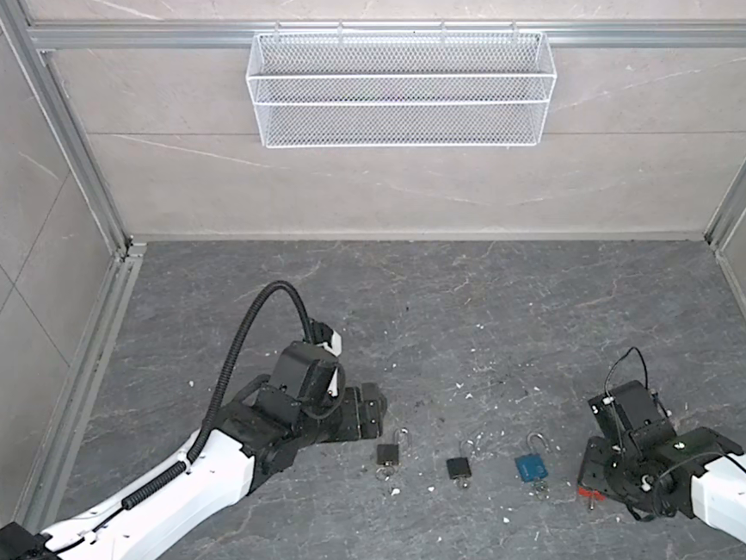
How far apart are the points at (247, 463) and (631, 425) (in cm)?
40.6
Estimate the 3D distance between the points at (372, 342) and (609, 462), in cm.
44.8
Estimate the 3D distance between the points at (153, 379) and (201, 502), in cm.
55.2
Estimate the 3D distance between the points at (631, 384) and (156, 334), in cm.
78.2
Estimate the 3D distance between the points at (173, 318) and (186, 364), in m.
0.106
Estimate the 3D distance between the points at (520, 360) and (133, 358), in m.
0.653
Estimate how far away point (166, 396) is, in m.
1.013
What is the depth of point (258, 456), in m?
0.587
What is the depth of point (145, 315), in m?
1.118
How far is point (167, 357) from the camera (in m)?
1.061
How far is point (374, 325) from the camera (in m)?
1.100
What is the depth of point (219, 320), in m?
1.114
